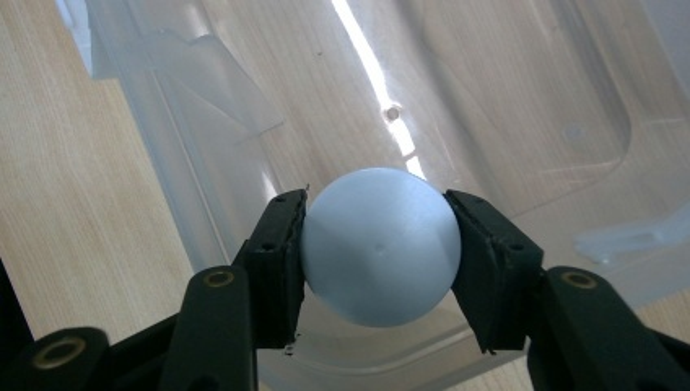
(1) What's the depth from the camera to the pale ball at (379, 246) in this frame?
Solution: approximately 8.2 centimetres
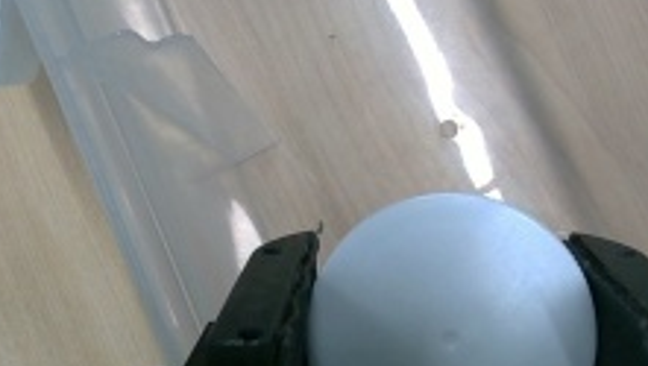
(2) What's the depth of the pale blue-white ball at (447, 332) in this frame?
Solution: approximately 8.0 centimetres
